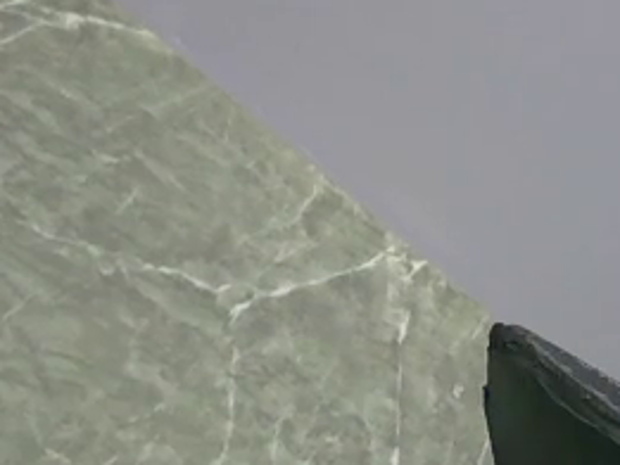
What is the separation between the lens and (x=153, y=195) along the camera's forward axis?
570 millimetres

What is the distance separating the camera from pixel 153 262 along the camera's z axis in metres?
0.546

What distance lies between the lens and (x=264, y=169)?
648 mm

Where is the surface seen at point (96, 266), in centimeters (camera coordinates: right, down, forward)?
(-12.1, 1.9, 52.0)

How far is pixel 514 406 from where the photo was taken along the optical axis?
0.135 meters

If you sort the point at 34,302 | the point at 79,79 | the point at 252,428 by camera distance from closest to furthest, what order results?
1. the point at 34,302
2. the point at 252,428
3. the point at 79,79

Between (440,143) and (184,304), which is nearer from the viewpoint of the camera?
(184,304)

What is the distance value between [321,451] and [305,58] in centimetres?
26.1

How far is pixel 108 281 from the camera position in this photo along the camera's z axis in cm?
51.9

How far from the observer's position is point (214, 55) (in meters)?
0.647

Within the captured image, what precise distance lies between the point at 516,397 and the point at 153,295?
42.0cm

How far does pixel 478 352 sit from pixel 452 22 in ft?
0.833

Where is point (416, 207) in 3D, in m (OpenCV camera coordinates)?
(0.078, -0.019, 0.694)

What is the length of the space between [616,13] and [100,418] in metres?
0.378

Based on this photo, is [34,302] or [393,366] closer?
[34,302]

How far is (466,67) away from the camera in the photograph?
0.609 metres

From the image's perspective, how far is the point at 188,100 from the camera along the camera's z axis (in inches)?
24.81

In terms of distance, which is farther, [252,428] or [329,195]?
[329,195]

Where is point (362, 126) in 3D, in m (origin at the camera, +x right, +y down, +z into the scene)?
(0.036, -0.074, 0.659)

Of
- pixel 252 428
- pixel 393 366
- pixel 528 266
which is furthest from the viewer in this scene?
pixel 528 266

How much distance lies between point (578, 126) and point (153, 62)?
28.5cm

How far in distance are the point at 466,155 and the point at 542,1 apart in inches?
4.94

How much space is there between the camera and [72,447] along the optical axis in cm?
46.0
